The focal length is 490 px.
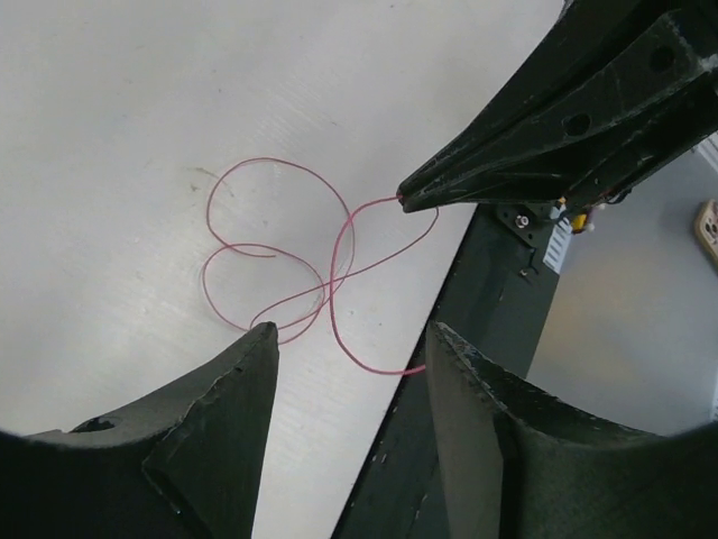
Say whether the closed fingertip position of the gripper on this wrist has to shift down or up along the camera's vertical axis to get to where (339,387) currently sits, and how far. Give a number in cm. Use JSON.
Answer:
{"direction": "down", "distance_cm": 7.8}

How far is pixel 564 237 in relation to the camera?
1.855ft

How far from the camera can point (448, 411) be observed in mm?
114

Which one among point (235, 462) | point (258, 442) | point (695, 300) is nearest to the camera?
point (235, 462)

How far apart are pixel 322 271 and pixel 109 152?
0.602 ft

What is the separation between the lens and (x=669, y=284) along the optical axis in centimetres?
65.9

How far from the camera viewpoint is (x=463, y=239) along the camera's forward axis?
500 millimetres

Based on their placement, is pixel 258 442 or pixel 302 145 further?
pixel 302 145

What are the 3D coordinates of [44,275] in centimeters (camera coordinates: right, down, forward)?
(-20.9, 0.4, 31.6)

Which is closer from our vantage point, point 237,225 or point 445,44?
point 237,225

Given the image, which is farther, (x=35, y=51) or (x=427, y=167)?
(x=35, y=51)

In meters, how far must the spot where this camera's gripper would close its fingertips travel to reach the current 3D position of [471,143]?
0.10

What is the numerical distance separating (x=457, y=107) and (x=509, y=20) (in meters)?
0.16

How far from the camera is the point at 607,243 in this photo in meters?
0.60

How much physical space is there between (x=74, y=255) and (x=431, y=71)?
14.86 inches

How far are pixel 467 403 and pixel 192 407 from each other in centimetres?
5.1

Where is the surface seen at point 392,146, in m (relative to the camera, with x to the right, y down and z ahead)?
(0.030, -0.117, 0.467)

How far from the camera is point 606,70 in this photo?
168 mm

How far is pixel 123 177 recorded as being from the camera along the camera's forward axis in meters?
0.35

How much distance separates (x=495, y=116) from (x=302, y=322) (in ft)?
0.82

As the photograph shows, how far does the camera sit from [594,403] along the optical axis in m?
0.55

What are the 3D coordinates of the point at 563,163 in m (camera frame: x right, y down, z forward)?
(0.090, -0.047, 0.214)

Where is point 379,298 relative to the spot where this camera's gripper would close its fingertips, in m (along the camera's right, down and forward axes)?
(0.020, 0.005, 0.286)

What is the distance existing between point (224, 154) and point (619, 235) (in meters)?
0.50

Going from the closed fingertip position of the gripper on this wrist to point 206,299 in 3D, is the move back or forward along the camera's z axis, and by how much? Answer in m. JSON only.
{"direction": "forward", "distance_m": 0.214}

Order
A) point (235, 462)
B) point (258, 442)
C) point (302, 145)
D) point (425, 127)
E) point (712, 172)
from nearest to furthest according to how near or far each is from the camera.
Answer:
point (235, 462) → point (258, 442) → point (302, 145) → point (425, 127) → point (712, 172)

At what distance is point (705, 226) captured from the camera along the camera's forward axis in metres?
0.70
